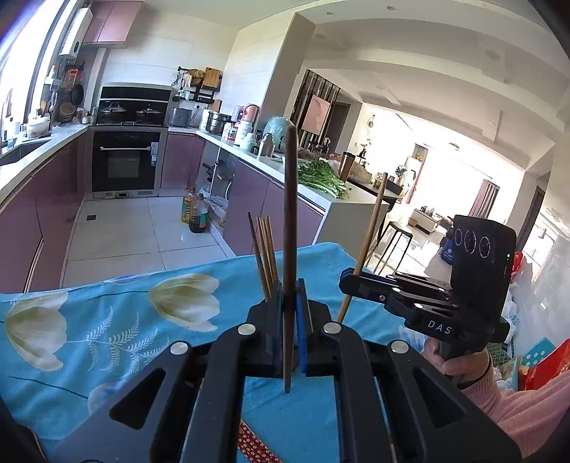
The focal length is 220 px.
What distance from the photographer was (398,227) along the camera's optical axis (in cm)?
226.8

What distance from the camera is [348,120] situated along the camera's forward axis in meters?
4.231

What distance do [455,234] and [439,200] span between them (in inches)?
234.17

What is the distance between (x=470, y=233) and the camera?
0.151 m

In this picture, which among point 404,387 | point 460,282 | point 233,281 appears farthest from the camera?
point 233,281

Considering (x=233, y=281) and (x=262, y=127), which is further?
(x=262, y=127)

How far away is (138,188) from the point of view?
76.12 inches

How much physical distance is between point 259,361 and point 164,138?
237.7cm

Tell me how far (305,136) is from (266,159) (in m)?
2.673

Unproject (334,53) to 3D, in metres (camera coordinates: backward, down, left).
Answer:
(-2.137, -2.310, -0.616)

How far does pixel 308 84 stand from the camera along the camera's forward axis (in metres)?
3.103

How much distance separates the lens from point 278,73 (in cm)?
154.6

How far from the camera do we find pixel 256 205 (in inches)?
50.21

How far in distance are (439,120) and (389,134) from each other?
1.717 m

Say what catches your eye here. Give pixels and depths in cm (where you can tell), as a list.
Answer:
- blue floral cloth (107, 321)
- dark brown chopstick (290, 214): 9.1 cm
- lighter chopstick (372, 221)

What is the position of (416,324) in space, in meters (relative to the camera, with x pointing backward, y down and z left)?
(-0.129, 0.069, -0.094)

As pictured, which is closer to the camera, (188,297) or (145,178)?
(188,297)

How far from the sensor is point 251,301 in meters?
0.384
